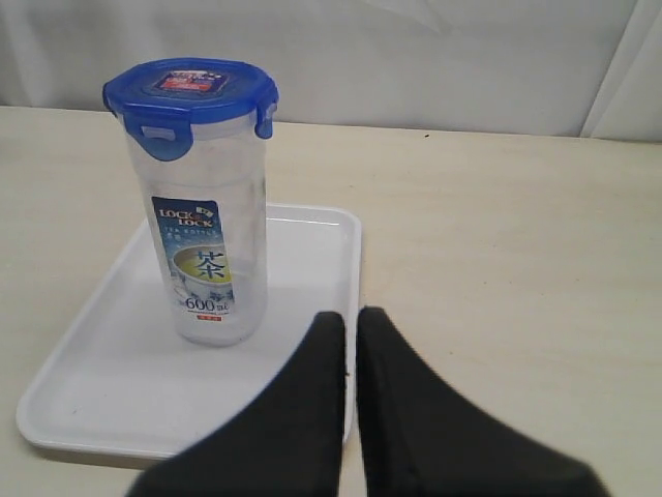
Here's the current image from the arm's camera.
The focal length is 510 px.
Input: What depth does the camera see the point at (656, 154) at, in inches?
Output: ~26.4 inches
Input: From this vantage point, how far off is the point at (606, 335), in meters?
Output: ~0.393 meters
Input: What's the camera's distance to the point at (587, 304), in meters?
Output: ~0.421 meters
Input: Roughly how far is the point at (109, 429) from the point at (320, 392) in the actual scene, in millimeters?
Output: ~283 millimeters
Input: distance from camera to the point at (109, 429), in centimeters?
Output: ~31.0 centimeters
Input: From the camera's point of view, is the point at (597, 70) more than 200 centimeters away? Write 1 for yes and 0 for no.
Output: 0
